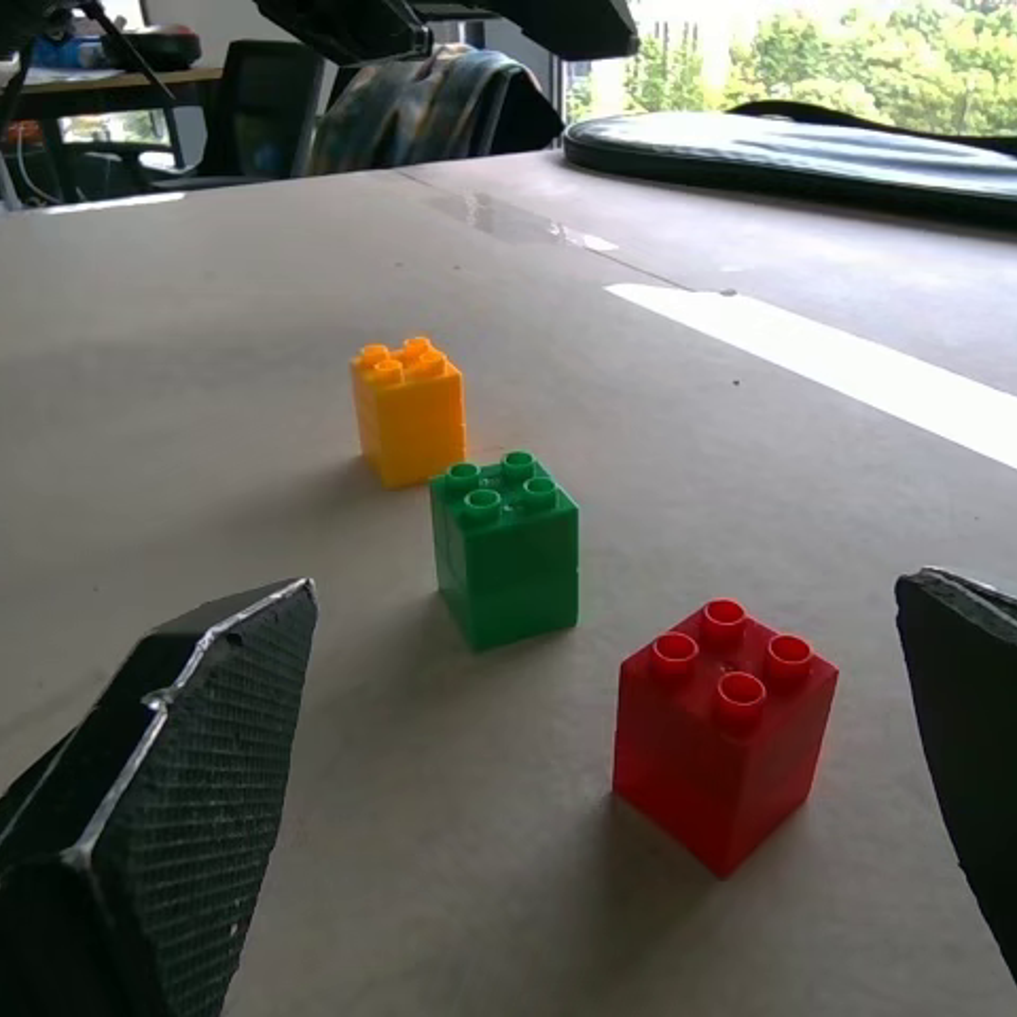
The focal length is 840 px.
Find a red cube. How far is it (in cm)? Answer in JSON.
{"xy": [723, 704], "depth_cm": 14.8}
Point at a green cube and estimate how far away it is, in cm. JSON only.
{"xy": [505, 524], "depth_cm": 20.6}
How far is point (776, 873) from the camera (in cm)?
16.1
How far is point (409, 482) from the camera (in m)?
0.29
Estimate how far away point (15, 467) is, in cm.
30.3
